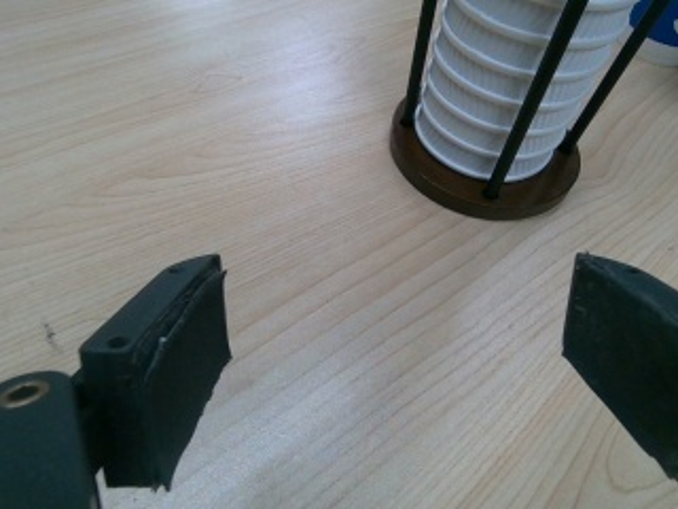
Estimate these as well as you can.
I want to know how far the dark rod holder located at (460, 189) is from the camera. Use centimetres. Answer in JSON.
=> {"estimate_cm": 23.1}
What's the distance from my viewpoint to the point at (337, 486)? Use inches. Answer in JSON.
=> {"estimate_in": 6.2}
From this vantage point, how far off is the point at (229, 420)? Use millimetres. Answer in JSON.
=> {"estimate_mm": 168}
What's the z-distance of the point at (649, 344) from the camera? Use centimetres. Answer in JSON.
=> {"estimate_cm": 7.3}
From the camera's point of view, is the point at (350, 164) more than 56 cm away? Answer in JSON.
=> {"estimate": false}
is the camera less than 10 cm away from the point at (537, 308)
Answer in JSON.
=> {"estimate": false}
